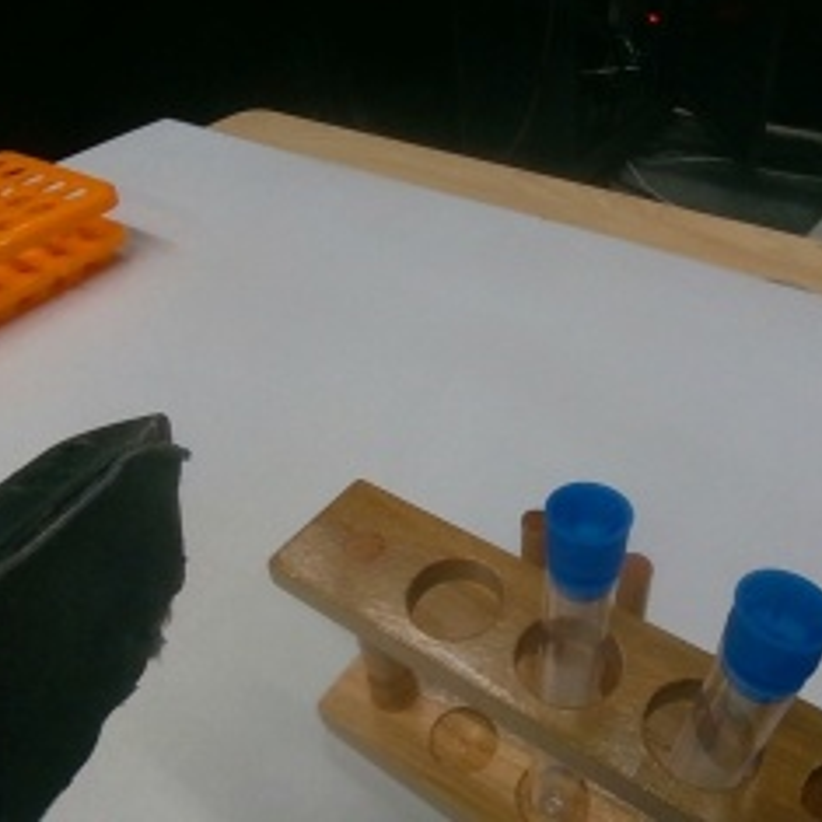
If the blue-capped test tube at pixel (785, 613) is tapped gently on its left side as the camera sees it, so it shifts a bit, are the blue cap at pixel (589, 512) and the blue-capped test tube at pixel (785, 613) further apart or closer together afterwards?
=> further apart
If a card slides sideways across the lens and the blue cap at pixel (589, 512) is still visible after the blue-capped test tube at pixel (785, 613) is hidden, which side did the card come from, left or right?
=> right
